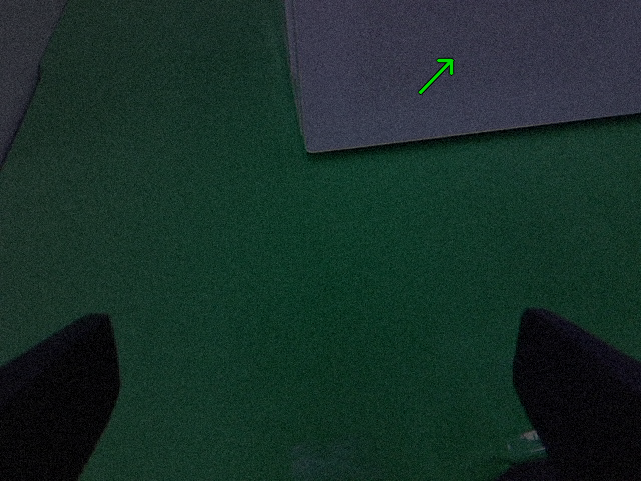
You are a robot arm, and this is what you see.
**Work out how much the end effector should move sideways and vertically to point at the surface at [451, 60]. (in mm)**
right: 126 mm, up: 46 mm

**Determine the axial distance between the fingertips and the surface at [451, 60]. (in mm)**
~371 mm

